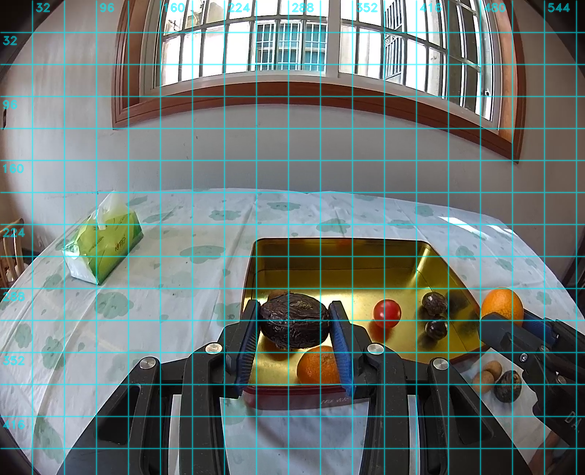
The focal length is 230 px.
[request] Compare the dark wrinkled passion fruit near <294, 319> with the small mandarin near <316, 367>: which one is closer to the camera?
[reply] The dark wrinkled passion fruit.
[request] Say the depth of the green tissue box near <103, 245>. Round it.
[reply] Around 24 cm.
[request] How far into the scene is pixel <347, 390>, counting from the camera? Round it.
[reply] Around 7 cm.
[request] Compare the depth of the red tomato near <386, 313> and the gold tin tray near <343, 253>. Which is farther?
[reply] The gold tin tray.
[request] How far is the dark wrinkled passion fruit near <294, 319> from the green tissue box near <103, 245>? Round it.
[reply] Around 31 cm.
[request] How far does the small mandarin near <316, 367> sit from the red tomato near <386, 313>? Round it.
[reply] Around 10 cm.
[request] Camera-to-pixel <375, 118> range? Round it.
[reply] Around 52 cm.
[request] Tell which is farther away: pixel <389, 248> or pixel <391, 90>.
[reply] Pixel <391, 90>.
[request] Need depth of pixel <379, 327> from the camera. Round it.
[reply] Around 22 cm.
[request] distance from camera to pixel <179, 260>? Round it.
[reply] Around 29 cm.
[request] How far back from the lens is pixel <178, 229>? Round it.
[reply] Around 36 cm.
